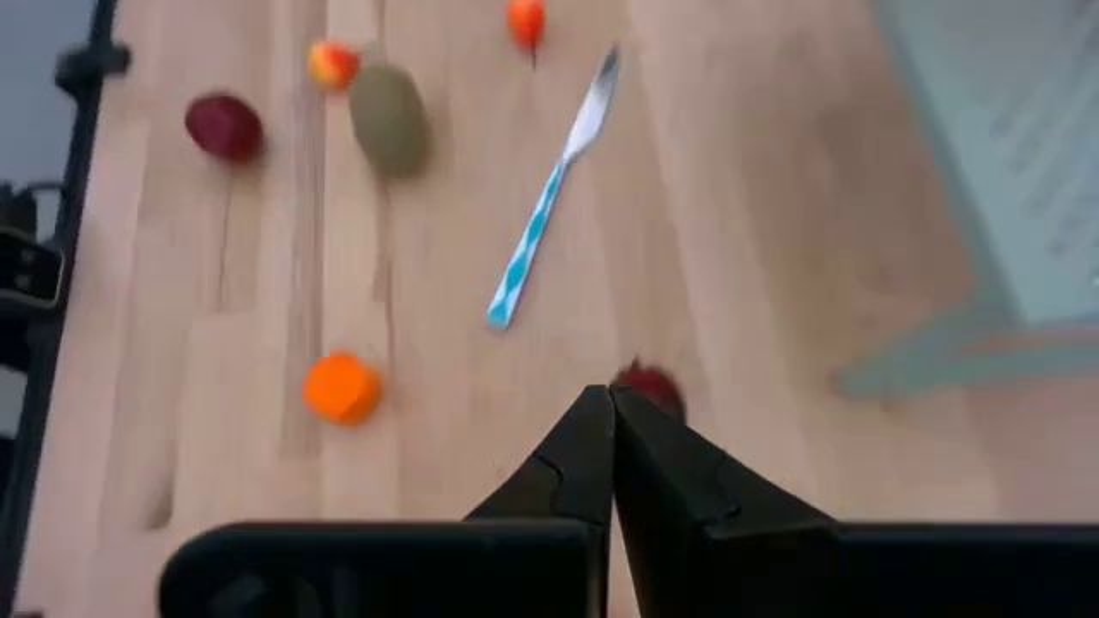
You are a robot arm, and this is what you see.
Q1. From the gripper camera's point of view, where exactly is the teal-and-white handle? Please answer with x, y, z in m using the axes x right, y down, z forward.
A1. (-0.031, -0.001, 0.341)

